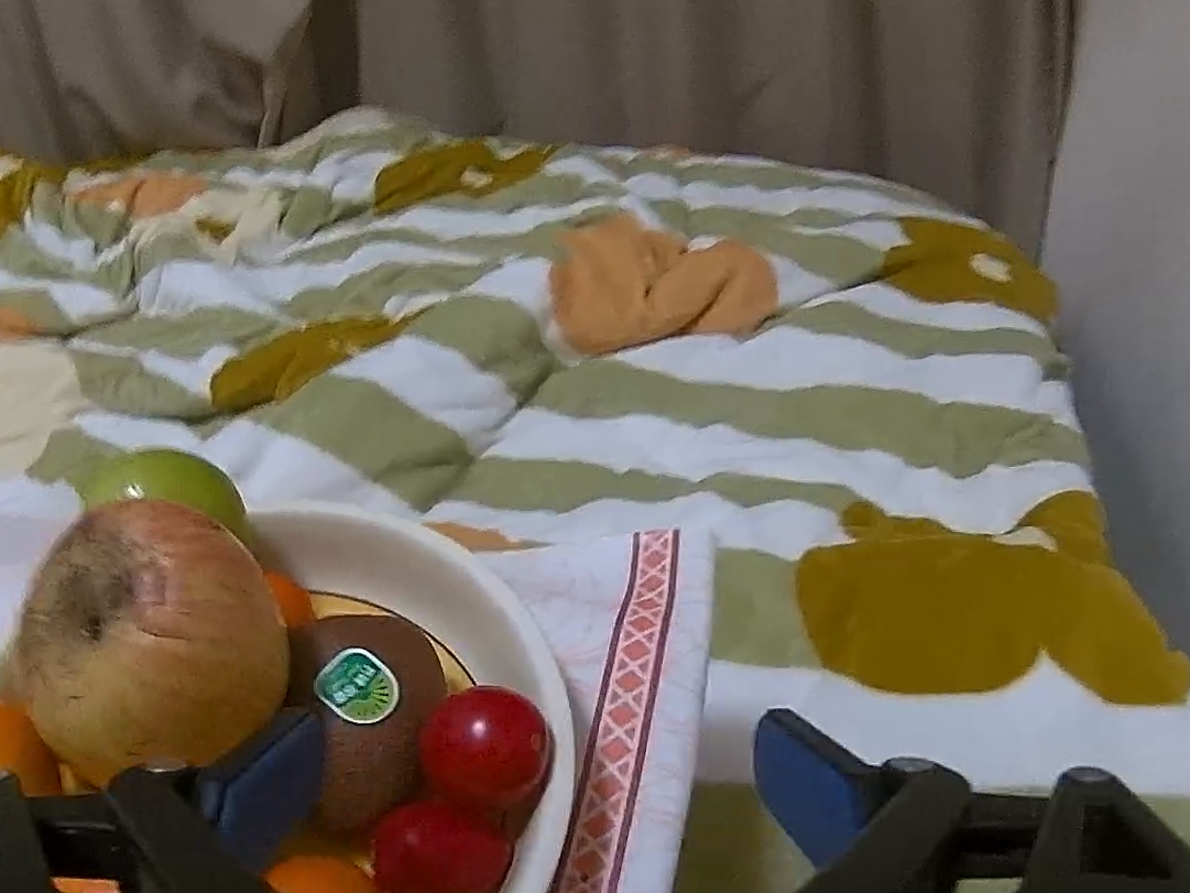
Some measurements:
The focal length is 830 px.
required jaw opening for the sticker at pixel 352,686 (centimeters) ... 2.1
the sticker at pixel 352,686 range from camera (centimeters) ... 20.5
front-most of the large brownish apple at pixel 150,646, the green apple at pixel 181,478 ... large brownish apple
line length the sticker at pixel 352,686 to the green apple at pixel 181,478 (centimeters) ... 8.9
